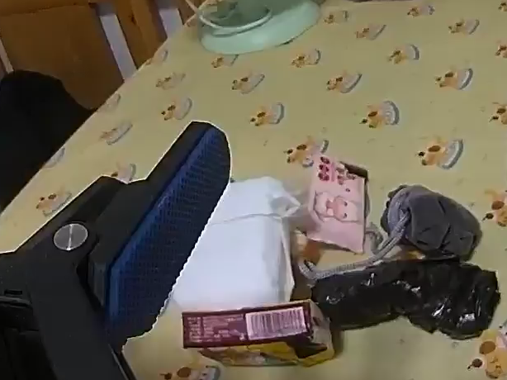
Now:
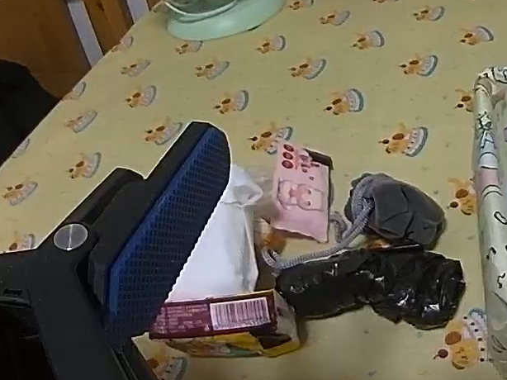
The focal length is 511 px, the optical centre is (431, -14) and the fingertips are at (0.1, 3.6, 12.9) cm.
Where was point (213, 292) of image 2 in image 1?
[249, 302]
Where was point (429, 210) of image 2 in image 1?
[466, 221]
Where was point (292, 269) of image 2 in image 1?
[328, 280]
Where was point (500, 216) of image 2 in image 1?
out of view
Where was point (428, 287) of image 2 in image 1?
[464, 297]
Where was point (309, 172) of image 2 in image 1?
[345, 184]
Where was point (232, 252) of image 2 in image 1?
[269, 263]
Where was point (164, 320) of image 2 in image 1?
[200, 330]
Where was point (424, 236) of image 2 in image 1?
[461, 247]
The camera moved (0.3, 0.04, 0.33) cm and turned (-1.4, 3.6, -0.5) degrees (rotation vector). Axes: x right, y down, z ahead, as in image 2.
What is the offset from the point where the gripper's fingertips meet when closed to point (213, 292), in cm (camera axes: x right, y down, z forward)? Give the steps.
In image 1: (249, 302)
Lens distortion: too large to triangulate
Depth by eye: about 21.8 cm
Right of the camera: about -11.6 cm
Down from the camera: about 16.3 cm
From the fingertips = (right, down, depth) - fingertips = (-11.6, 16.3, 21.8) - (0.1, 3.6, 12.9) = (-11.7, 12.7, 8.9) cm
Between the fingers? no
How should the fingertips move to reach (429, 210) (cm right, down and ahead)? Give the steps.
In image 1: (466, 221)
Lens distortion: too large to triangulate
Depth by eye: about 28.6 cm
Right of the camera: about -0.1 cm
Down from the camera: about 13.5 cm
From the fingertips = (right, down, depth) - fingertips = (-0.1, 13.5, 28.6) - (0.1, 3.6, 12.9) = (-0.2, 9.9, 15.7) cm
Between the fingers? no
